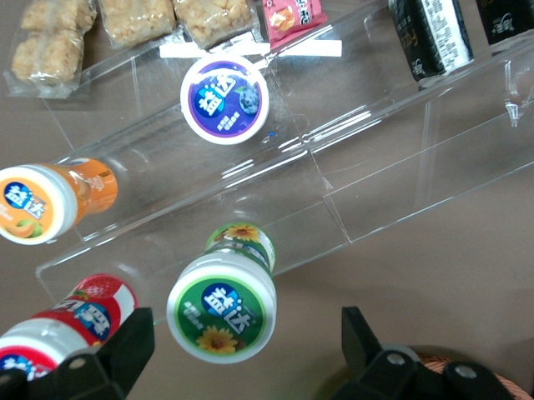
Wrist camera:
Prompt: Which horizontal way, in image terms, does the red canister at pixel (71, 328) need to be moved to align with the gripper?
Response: right

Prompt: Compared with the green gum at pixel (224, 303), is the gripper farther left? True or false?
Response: false

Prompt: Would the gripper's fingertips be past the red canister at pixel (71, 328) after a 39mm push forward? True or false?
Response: true

